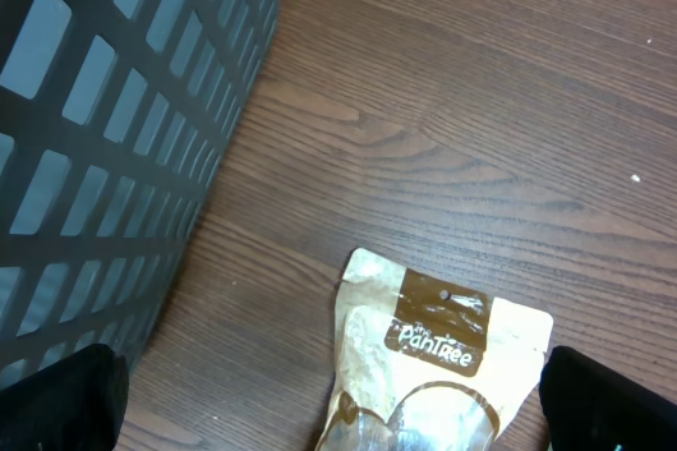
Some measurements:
Operator: I need to know whether the dark grey slatted basket at x=81, y=87 is less than 20cm from the hand's fingertips. Yes or no?
Robot: yes
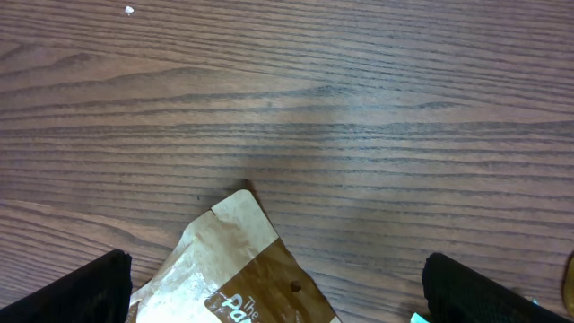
Operator: I need to know whether the snack bag at x=230, y=278 is less than 6.3cm from the hand's fingertips. Yes or no?
Robot: no
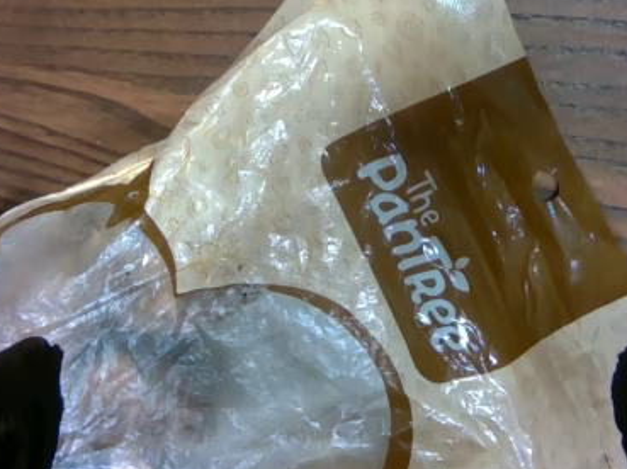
Operator: I need to know whether the snack bag at x=330, y=291 is less than 10cm from the hand's fingertips. Yes or no?
Robot: yes
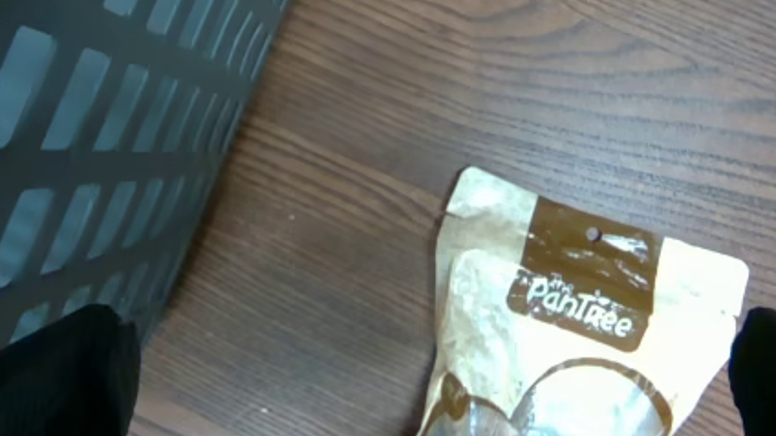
Operator: I need to know whether the snack pouch at x=588, y=306 is less than 9cm from the hand's fingertips. Yes or no?
Robot: no
